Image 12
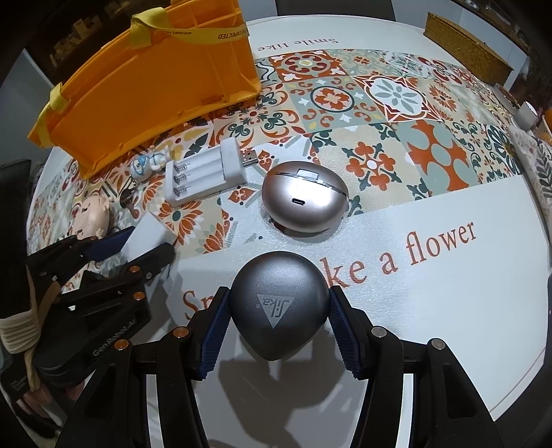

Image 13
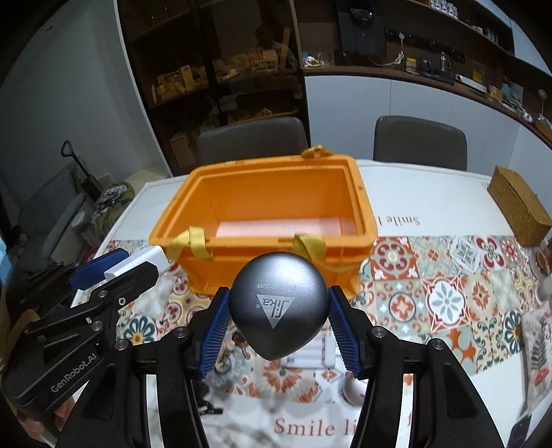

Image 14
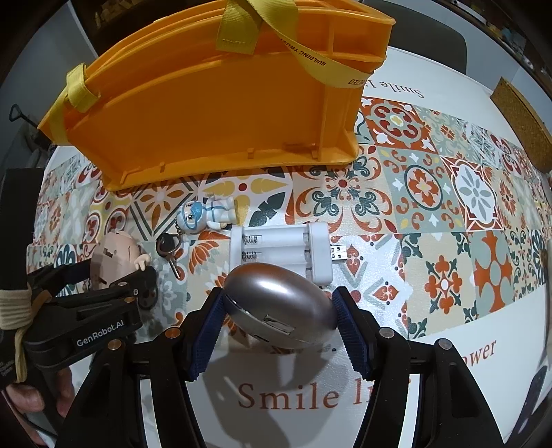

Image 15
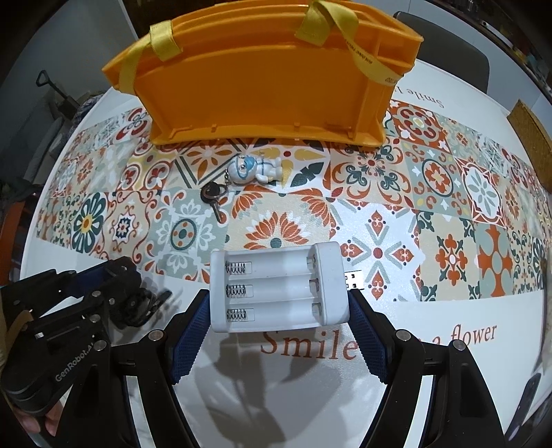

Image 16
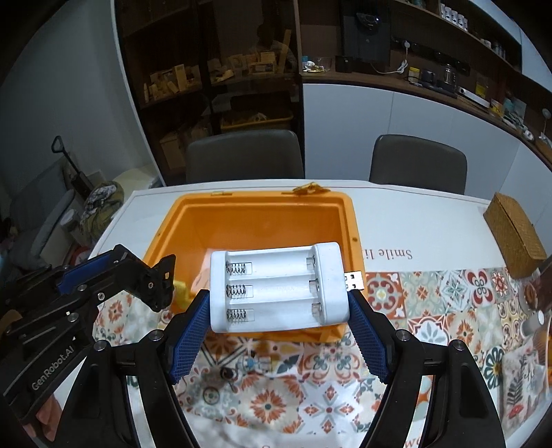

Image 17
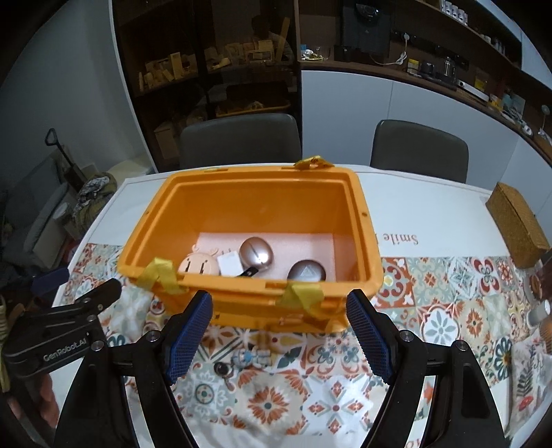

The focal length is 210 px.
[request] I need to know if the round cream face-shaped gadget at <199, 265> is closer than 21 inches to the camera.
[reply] yes
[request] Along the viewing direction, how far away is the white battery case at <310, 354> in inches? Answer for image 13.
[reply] I'd say 10.3 inches.
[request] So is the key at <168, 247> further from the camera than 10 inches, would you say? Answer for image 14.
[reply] no
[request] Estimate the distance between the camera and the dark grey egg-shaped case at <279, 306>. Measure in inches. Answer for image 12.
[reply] 3.9 inches, roughly.
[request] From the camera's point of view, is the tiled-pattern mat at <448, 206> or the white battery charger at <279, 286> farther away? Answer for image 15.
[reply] Farther: the tiled-pattern mat
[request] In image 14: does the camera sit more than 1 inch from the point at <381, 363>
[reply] yes
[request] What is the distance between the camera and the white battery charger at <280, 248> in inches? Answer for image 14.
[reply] It's 6.4 inches away.
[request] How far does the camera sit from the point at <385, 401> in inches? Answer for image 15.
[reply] Approximately 1.7 inches.
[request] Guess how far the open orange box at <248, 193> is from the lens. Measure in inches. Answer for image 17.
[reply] Roughly 12.6 inches from the viewpoint.
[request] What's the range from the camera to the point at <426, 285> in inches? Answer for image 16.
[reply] Roughly 13.7 inches from the viewpoint.
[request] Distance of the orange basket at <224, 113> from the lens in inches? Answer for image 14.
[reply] I'd estimate 5.3 inches.
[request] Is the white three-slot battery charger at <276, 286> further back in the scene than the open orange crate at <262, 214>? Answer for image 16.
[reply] no
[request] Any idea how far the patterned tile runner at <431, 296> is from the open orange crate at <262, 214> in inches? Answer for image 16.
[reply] I get 14.3 inches.
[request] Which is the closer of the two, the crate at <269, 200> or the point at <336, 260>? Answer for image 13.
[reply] That's the point at <336, 260>.
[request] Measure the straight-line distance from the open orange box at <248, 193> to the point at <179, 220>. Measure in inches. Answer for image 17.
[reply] roughly 4.9 inches
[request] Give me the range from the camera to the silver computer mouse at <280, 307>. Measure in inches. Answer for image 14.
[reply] Estimated at 3.7 inches.
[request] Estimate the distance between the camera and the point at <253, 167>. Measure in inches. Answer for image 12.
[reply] Looks like 7.3 inches.
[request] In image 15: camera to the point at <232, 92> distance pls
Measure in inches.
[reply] Somewhere near 6.6 inches.
